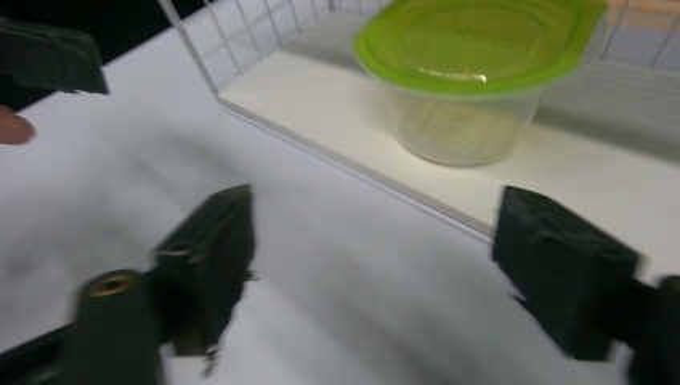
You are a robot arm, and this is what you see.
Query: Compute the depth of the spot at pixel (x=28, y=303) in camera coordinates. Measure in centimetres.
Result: 20.5cm
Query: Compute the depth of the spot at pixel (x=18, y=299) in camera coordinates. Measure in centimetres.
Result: 20.9cm
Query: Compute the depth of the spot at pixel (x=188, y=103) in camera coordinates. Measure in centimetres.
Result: 31.7cm
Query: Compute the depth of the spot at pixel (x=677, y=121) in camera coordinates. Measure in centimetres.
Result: 18.4cm
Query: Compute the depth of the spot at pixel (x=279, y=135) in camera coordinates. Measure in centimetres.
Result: 25.7cm
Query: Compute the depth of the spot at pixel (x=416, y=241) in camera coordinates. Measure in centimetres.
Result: 18.5cm
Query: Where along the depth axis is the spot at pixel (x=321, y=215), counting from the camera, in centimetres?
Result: 20.7cm
